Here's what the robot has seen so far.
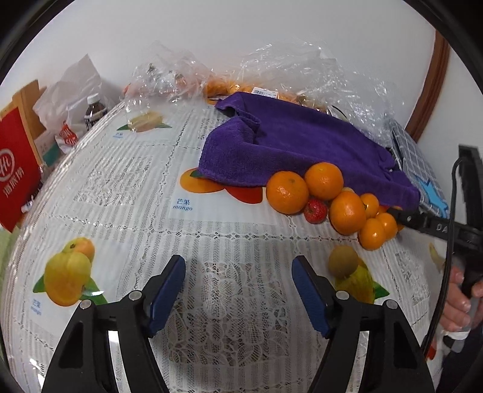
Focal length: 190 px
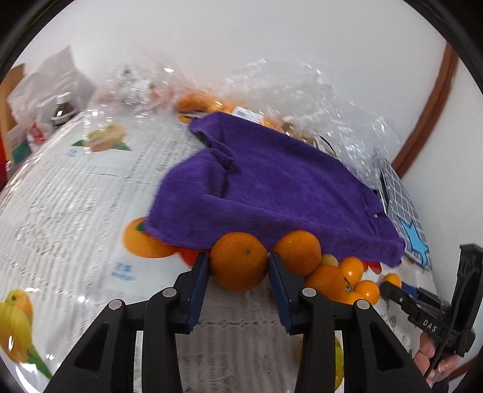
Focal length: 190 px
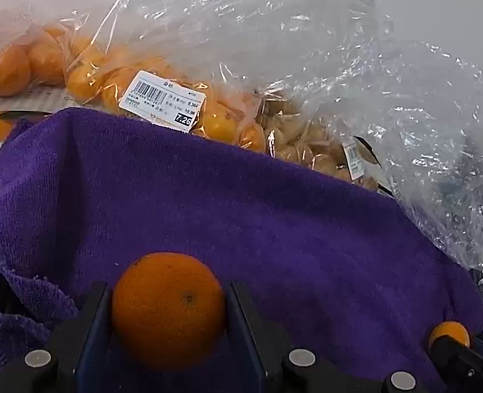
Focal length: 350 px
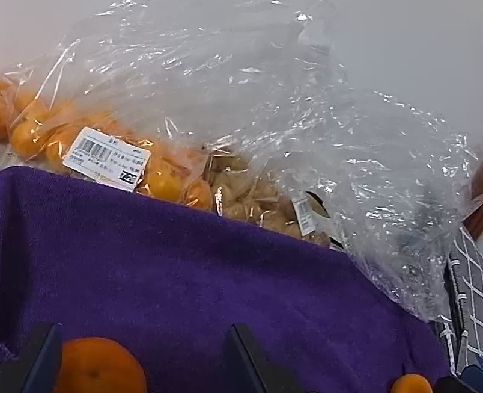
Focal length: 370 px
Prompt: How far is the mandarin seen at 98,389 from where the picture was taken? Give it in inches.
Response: The z-distance from the camera to the mandarin seen at 98,389 is 4.3 inches.

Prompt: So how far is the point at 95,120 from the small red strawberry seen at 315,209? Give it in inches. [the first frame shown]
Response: Taking depth into account, the point at 95,120 and the small red strawberry seen at 315,209 are 17.5 inches apart.

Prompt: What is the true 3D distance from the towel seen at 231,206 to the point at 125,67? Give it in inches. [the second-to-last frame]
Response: Straight-line distance, the towel seen at 231,206 to the point at 125,67: 5.5 inches.

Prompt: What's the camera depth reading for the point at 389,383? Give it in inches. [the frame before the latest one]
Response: The image puts the point at 389,383 at a depth of 2.9 inches.

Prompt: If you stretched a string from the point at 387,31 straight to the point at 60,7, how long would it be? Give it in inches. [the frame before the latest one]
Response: Measured in 3D, the distance from the point at 387,31 to the point at 60,7 is 13.3 inches.

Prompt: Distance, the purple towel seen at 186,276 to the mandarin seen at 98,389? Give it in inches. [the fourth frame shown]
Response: The straight-line distance between the purple towel seen at 186,276 and the mandarin seen at 98,389 is 4.7 inches.

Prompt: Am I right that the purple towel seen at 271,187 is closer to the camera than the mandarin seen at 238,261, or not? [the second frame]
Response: no

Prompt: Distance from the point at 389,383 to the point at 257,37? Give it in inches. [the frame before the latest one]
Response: The Euclidean distance from the point at 257,37 to the point at 389,383 measures 11.4 inches.

